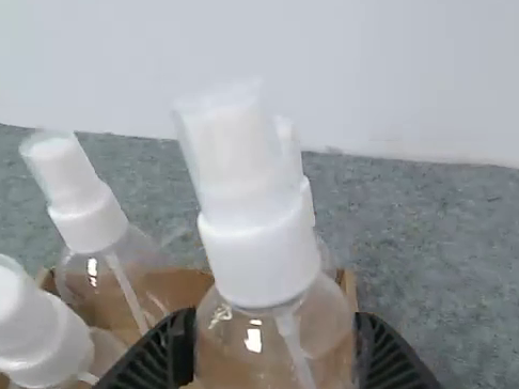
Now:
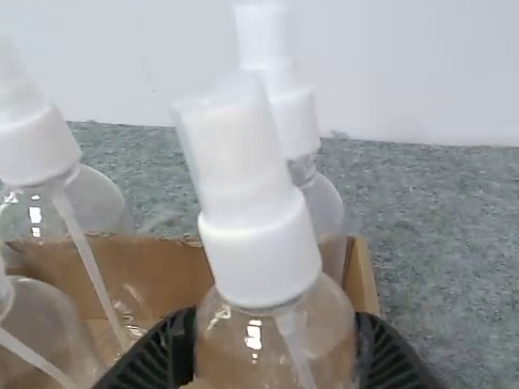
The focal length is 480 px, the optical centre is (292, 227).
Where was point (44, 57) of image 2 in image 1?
[64, 77]
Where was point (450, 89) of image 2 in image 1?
[434, 114]
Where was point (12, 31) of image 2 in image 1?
[34, 54]
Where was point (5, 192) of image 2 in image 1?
[74, 257]
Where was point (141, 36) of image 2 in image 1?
[154, 62]
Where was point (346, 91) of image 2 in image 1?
[341, 114]
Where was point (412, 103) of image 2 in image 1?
[400, 125]
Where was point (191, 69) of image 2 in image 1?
[200, 92]
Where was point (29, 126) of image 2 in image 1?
[94, 212]
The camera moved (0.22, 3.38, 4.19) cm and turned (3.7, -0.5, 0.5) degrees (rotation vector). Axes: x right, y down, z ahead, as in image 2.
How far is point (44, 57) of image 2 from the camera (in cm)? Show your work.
Match in image 1: (64, 77)
Lens distortion: small
Without the rotation = (64, 77) rotated by (-3.7, 0.5, -0.5) degrees = (72, 113)
Disparity in y = 113 - 57 = 56 px
Pixels from centre = 113 - 227 = -114 px
Depth = (focal length * move down - pixels from centre * move ahead) / disparity = (480 * 3.38 - (-114) * 4.19) / 56 = (1622.4 - (-477.66)) / 56 = 2100.06 / 56 = 37.5 cm
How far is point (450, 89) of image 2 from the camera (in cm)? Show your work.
Match in image 1: (434, 114)
Lens distortion: small
Without the rotation = (434, 114) rotated by (-3.7, 0.5, -0.5) degrees = (436, 145)
Disparity in y = 145 - 89 = 56 px
Pixels from centre = 145 - 227 = -82 px
Depth = (focal length * move down - pixels from centre * move ahead) / disparity = (480 * 3.38 - (-82) * 4.19) / 56 = (1622.4 - (-343.58)) / 56 = 1965.98 / 56 = 35.1 cm
